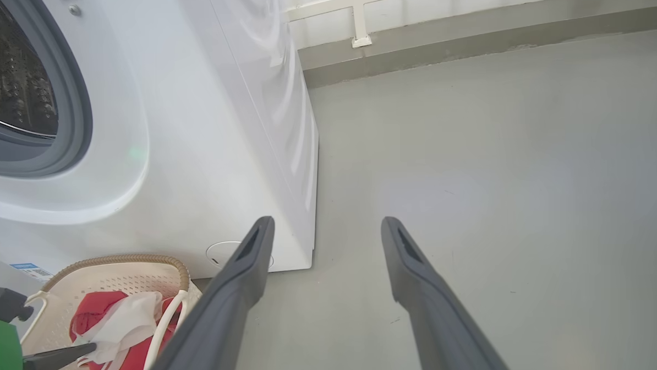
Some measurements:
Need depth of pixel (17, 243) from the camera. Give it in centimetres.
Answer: 39.7 cm
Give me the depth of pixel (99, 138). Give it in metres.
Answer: 0.280 m
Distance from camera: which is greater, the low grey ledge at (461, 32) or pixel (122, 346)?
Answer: the low grey ledge at (461, 32)
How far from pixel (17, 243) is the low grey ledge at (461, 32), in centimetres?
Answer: 120.9 cm
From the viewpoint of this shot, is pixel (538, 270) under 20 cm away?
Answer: no
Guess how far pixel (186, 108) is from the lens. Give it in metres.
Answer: 0.235 m
